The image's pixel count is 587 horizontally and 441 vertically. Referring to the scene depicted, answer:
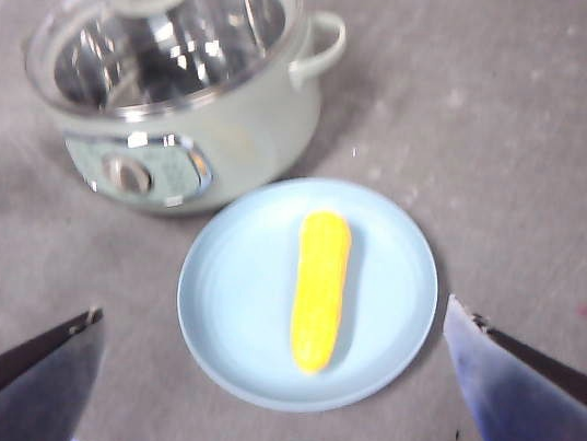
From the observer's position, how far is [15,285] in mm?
440

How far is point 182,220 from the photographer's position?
18.19 inches

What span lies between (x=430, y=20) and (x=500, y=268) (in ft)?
1.11

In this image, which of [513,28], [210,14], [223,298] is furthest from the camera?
[513,28]

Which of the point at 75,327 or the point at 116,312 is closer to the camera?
the point at 75,327

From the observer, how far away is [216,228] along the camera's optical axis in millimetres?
425

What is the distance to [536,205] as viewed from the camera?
16.51 inches

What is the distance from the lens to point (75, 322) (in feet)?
0.38

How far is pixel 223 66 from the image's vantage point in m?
0.53

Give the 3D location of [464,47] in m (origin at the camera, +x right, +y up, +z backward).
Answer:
(0.187, 0.190, -0.552)

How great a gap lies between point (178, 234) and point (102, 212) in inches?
3.48

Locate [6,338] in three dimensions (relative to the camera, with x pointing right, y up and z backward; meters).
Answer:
(-0.241, -0.099, -0.409)

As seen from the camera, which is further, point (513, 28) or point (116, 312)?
point (513, 28)

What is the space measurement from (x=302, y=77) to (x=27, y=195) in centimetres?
31.7

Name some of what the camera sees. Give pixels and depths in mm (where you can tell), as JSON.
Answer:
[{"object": "sage-green steamer", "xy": [238, 128], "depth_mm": 380}, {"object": "yellow corn", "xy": [320, 273], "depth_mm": 366}, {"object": "glass lid", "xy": [219, 42]}, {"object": "light-blue plate", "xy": [230, 293], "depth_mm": 401}]

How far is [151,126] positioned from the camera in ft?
1.17

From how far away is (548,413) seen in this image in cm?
9.4

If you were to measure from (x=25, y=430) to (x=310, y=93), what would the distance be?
0.37m
